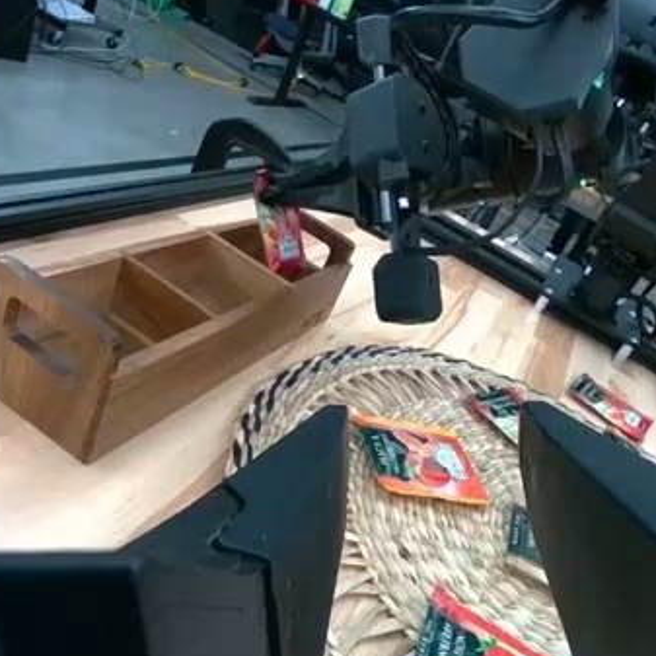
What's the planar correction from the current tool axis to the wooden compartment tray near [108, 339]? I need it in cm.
Go 12.1 centimetres left and 3.7 centimetres down.
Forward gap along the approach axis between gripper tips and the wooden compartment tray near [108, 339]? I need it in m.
Roughly 0.141 metres.
